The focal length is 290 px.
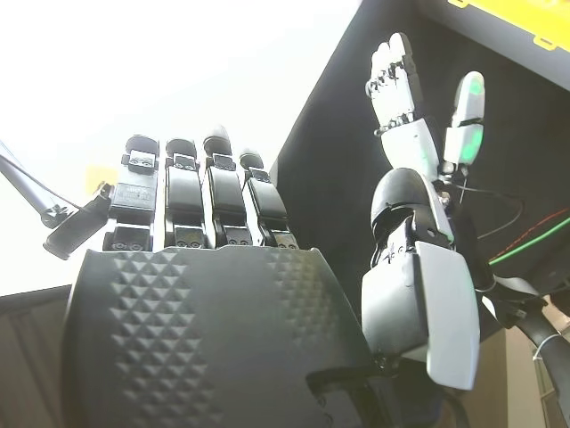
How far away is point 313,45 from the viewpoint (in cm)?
50.9

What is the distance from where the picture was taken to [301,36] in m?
0.482

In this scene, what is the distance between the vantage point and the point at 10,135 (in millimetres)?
288

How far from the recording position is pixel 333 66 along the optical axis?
0.574 metres

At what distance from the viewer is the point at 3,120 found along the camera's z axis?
279 millimetres

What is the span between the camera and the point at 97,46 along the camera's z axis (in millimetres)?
300

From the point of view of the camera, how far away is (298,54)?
50.3 cm

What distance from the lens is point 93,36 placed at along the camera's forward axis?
29.2cm
